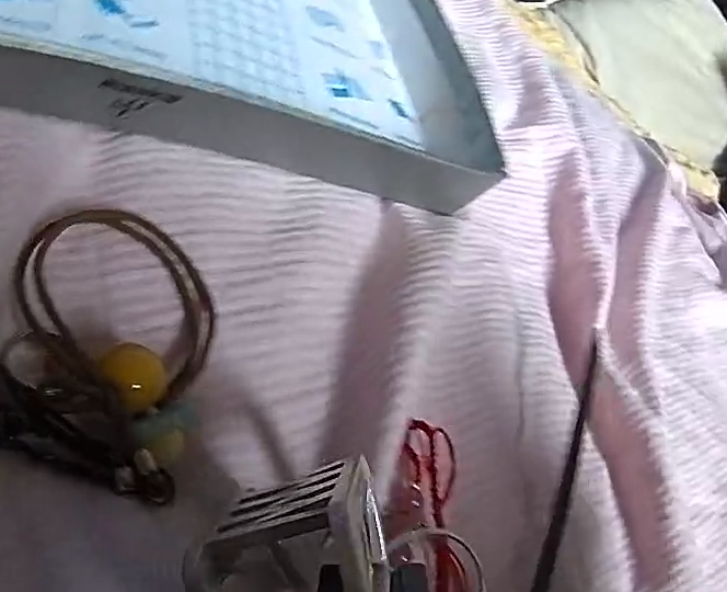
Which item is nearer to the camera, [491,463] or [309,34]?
[491,463]

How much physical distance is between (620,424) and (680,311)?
0.607 feet

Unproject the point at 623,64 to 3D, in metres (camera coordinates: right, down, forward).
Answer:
(0.333, -0.313, 0.798)

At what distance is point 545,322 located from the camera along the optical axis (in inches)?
12.95

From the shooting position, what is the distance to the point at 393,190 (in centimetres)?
27.9

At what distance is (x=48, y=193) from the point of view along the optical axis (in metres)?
0.175

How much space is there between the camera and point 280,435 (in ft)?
0.610

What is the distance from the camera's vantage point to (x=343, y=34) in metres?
0.329

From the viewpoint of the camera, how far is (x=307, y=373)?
8.08 inches

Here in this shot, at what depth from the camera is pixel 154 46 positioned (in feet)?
0.765

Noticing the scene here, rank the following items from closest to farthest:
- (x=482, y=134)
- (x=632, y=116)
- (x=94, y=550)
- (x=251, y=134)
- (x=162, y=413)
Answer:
1. (x=94, y=550)
2. (x=162, y=413)
3. (x=251, y=134)
4. (x=482, y=134)
5. (x=632, y=116)

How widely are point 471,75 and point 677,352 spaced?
22.5 cm

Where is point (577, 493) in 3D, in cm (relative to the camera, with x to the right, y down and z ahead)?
(9.2, 8.2, 26.7)

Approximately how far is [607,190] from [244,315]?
1.100 feet

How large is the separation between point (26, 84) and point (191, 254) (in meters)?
0.073

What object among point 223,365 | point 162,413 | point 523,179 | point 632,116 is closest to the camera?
point 162,413

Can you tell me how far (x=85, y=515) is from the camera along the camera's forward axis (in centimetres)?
13.4

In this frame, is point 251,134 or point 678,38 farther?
point 678,38

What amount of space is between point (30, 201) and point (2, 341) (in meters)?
0.046

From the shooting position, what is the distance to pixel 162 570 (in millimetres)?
139

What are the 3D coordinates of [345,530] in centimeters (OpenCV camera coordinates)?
(-0.3, 3.7, 10.1)

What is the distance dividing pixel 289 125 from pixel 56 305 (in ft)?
0.337

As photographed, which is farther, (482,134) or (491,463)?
(482,134)
